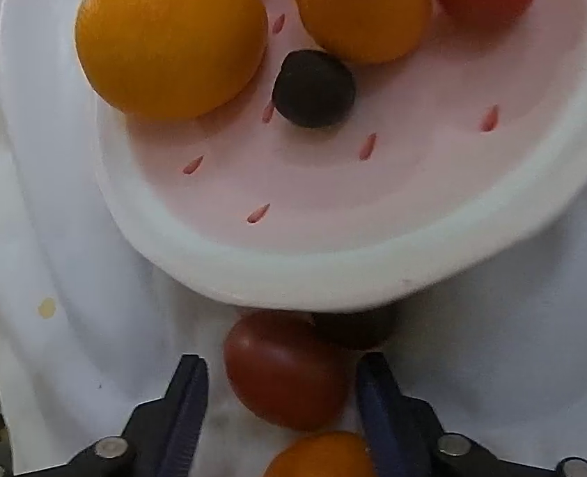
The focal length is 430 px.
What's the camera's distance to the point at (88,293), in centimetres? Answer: 16.7 centimetres
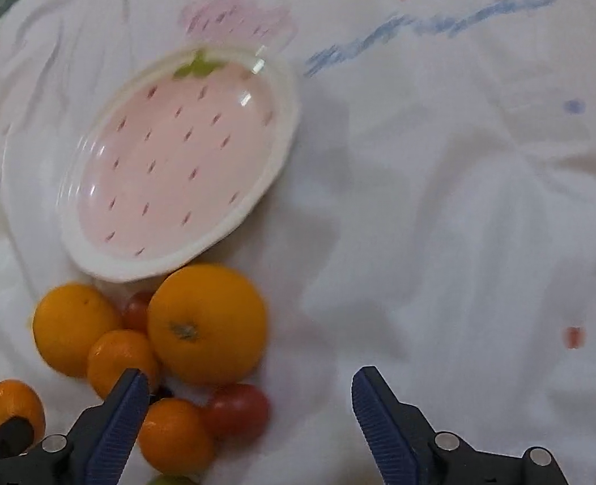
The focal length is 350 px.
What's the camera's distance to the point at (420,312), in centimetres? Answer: 14.6 centimetres
